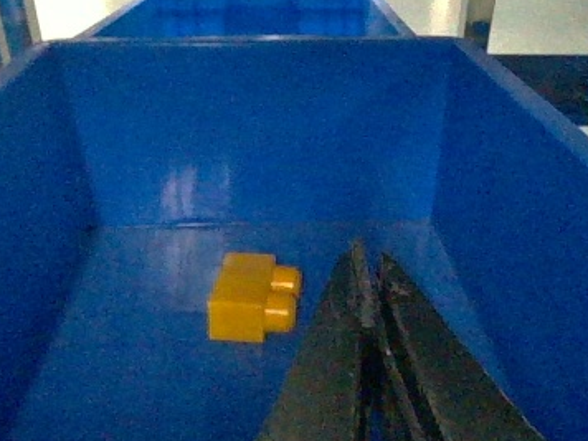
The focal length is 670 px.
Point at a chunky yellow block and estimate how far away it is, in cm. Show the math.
Position in the image: (251, 304)
Opposite edges: (210, 294), (296, 301)
Size in the image = √((296 - 210)² + (301 - 294)²) = 86 px
Real size ≈ 5.9 cm
Depth = focal length · real size / size in the image = 670 · 5.9 / 86 = 46.0 cm
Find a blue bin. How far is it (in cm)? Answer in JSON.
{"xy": [233, 12], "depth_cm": 97.6}
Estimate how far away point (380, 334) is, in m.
0.09
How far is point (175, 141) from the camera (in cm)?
57.4
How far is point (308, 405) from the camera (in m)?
0.07
